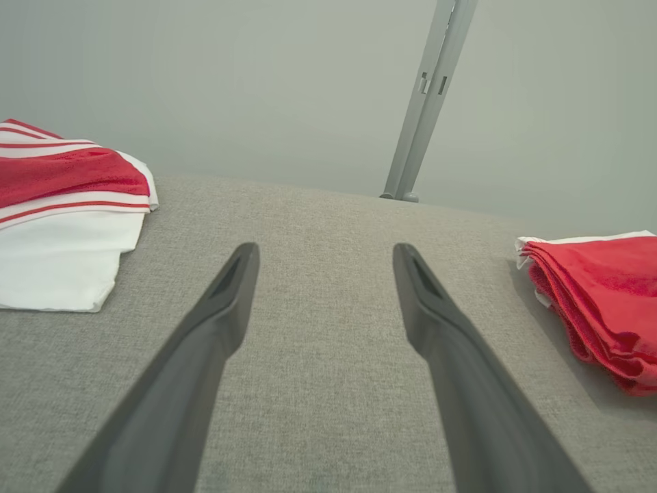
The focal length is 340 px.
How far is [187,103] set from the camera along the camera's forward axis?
0.560m

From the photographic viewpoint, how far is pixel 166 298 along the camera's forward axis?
22.1cm

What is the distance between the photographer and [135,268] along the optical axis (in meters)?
0.237

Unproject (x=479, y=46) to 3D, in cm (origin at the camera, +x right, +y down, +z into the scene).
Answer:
(26.7, -35.4, 57.9)

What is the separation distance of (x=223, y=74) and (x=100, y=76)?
20.1cm

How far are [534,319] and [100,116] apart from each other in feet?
2.271

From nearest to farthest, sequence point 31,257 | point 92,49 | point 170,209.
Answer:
point 31,257
point 170,209
point 92,49

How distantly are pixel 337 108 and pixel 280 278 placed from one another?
0.439 m

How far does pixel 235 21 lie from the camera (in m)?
0.505

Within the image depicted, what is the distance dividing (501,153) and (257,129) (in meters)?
0.491

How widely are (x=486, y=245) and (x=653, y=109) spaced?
64.3 centimetres

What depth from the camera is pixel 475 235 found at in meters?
0.384

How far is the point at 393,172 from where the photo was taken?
2.198 feet

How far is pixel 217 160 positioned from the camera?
622 mm

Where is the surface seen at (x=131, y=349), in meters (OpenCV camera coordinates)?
(-0.113, 0.059, 0.188)

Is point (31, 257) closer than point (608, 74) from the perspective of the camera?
Yes

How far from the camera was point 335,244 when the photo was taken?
0.309m

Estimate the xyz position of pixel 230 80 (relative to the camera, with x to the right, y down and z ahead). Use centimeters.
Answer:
(-16.5, -28.2, 55.0)

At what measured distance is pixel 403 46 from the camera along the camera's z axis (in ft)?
1.837

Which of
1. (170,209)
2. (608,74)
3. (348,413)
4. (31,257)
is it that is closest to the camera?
(348,413)

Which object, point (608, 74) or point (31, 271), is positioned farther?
point (608, 74)

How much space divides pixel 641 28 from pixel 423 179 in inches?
18.60

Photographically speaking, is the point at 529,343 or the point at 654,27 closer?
the point at 529,343
